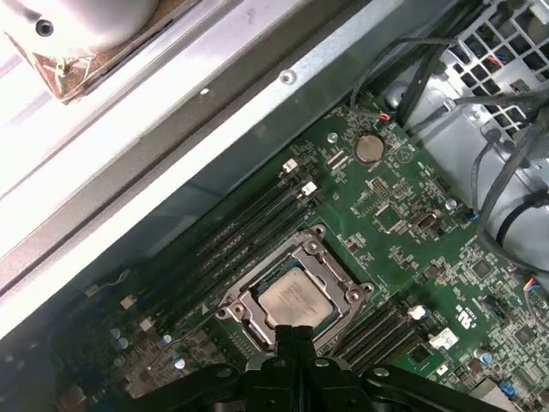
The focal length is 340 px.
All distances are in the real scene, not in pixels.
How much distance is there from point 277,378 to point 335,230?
0.16 m

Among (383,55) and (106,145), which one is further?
(106,145)

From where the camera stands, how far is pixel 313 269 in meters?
0.24

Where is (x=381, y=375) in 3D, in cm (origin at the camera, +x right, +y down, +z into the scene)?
(3.4, 5.2, 10.6)

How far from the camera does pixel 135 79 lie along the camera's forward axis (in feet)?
0.91

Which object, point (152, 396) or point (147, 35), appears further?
point (147, 35)

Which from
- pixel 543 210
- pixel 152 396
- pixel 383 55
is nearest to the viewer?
pixel 152 396

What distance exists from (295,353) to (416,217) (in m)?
0.17

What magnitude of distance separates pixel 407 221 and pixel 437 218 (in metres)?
0.02

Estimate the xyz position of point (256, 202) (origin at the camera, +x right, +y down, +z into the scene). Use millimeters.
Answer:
(-12, -5, 250)

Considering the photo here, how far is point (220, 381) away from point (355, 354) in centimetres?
17.4

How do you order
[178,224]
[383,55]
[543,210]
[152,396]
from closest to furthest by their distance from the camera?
[152,396] → [383,55] → [178,224] → [543,210]

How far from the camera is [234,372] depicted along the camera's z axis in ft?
0.34

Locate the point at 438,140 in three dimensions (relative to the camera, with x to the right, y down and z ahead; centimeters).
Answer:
(13.1, -5.5, 26.7)

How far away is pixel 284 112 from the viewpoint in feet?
0.56

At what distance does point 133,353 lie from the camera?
0.25 metres

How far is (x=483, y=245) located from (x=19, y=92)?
0.39 meters

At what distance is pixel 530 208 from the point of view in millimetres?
263

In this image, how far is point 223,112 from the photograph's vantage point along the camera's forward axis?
0.341 feet

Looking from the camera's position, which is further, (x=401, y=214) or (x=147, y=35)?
(x=147, y=35)

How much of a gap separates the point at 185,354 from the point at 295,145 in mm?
174

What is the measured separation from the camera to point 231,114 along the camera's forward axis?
0.10 meters

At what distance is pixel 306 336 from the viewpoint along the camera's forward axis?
0.14 metres
